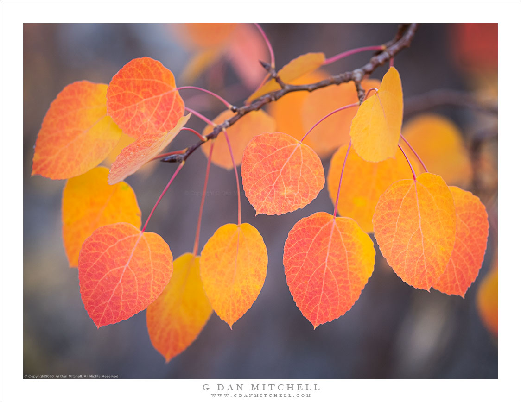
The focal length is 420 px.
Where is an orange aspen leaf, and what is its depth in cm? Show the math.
Location: (416, 228)
Opposite edges: (416, 178), (417, 287)
Size in pixels = √((417 − 416)² + (287 − 178)²) = 109 px
True size ≈ 4.8 cm
Depth = focal length × true size ÷ size in pixels = 420 × 4.8 ÷ 109 = 18.5 cm
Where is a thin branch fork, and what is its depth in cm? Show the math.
Location: (288, 88)
Opposite edges: (163, 159), (417, 28)
Size in pixels = √((417 − 163)² + (159 − 28)²) = 286 px
True size ≈ 14.4 cm
Depth = focal length × true size ÷ size in pixels = 420 × 14.4 ÷ 286 = 21.1 cm
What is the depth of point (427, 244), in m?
0.18
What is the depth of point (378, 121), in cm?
18.0
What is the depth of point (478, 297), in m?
0.30
